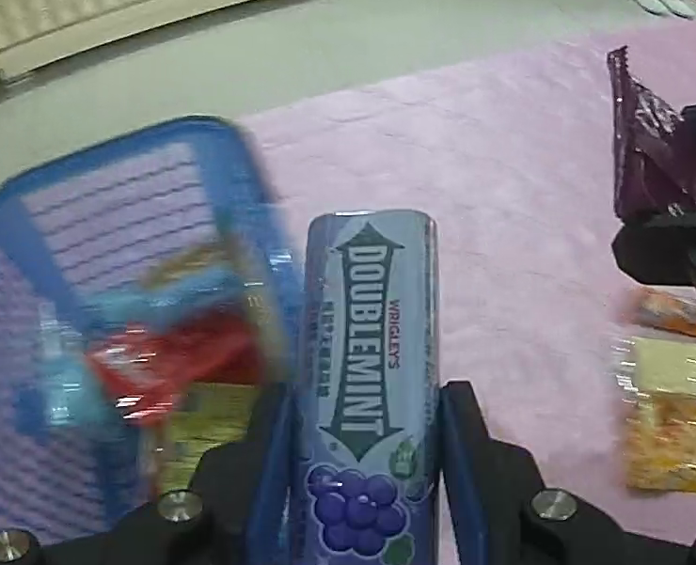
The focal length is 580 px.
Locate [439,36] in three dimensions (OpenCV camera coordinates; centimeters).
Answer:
(20.5, -55.1, 119.5)

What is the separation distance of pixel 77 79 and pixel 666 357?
131.8 cm

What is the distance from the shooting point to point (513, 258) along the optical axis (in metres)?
0.337

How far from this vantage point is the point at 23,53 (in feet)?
3.865

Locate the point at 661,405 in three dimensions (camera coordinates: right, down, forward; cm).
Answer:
(16.8, 6.9, 27.3)

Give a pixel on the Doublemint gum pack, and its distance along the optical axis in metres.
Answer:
(371,396), 0.110 metres

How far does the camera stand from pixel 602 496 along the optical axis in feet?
0.811

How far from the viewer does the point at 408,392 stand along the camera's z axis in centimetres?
10.9

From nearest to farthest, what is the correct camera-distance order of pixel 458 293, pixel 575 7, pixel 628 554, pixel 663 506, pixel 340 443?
pixel 628 554, pixel 340 443, pixel 663 506, pixel 458 293, pixel 575 7

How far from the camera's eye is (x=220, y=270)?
11.51 inches

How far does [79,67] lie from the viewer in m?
1.219

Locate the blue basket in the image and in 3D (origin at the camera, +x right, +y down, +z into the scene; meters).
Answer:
(15,217), at (-0.186, -0.034, 0.281)

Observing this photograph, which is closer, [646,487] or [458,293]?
[646,487]

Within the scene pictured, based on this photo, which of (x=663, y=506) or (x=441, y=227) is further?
(x=441, y=227)

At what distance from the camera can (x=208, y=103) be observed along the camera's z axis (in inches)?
42.47

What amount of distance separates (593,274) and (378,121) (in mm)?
202

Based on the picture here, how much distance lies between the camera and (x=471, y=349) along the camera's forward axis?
302mm

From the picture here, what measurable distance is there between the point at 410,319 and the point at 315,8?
4.500 feet

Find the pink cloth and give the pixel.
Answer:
(495,142)

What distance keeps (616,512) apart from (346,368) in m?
0.206
